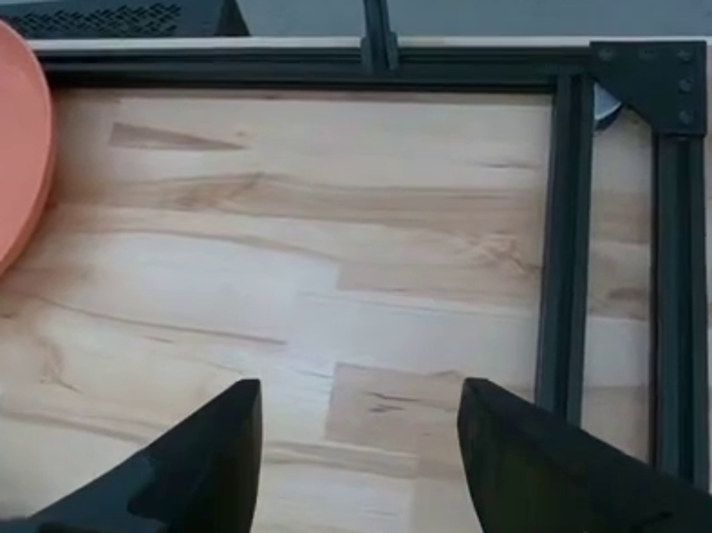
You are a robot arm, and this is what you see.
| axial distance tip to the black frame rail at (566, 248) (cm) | 21 |
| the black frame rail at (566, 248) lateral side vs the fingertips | right |
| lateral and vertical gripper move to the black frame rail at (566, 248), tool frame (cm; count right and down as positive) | 13, 3 |
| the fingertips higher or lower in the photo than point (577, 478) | higher |
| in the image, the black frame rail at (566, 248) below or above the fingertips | above |
